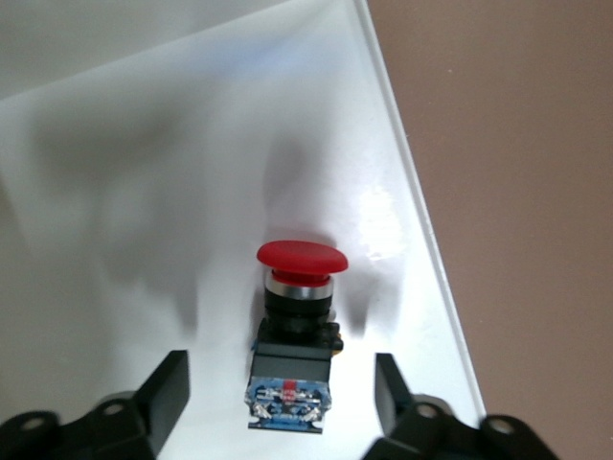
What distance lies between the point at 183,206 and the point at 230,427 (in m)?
0.13

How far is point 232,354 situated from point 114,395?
0.222 ft

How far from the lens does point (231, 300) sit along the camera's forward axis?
20.0cm

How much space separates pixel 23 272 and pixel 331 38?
0.20 m

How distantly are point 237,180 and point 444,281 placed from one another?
0.13 metres

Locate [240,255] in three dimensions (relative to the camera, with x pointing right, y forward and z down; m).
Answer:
(-0.036, 0.197, 0.013)

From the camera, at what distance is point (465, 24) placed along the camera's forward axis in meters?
0.20

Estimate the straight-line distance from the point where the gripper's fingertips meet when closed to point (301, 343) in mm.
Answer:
16

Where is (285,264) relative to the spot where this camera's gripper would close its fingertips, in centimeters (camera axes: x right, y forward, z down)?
(0.0, 1.1, -4.4)

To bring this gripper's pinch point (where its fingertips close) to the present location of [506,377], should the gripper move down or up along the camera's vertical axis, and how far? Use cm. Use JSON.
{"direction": "down", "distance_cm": 2.7}

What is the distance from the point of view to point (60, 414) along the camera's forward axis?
20.8 cm

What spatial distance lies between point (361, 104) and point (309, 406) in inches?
5.98

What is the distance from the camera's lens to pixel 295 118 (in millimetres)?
189

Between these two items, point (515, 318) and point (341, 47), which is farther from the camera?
point (515, 318)

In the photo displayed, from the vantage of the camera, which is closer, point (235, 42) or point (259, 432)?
point (235, 42)

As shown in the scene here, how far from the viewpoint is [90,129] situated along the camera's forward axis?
190 millimetres

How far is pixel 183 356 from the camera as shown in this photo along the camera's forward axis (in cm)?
14.7

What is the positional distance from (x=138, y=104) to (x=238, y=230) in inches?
3.22

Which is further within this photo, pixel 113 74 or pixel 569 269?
pixel 569 269

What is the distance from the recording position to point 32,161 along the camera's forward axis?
19.1 cm

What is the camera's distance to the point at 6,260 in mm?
196

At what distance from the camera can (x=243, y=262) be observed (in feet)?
0.65

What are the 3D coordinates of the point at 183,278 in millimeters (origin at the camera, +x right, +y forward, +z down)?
(-67, 199, 25)

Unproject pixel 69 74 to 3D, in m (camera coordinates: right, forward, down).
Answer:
(-0.122, 0.187, -0.080)

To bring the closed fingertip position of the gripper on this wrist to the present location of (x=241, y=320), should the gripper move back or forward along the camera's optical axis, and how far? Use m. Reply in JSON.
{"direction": "forward", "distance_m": 0.038}
